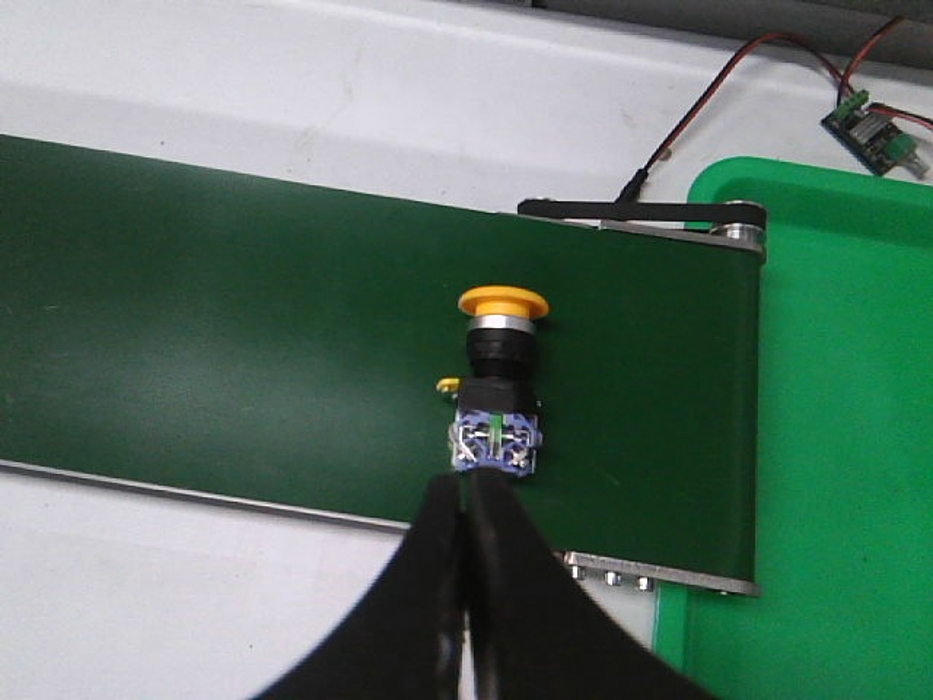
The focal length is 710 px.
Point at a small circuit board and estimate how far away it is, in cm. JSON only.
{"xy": [866, 131], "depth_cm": 41.2}
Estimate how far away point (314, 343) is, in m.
0.31
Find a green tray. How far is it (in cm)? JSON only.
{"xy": [837, 626], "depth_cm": 34.3}
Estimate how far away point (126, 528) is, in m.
0.36
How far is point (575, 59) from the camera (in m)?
0.43
